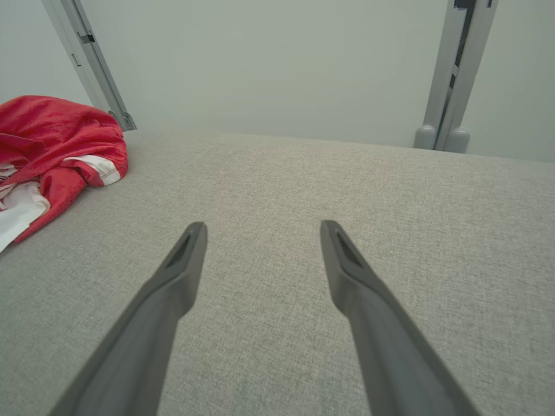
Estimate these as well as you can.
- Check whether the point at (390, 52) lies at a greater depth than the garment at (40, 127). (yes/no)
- Yes
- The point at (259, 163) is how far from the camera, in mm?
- That's 363 mm.
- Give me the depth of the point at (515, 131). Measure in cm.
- About 60.8 cm from the camera.
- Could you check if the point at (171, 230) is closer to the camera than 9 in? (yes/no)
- No
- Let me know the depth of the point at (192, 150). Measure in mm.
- Depth: 417 mm.
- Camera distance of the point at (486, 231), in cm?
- Around 24.2 cm.
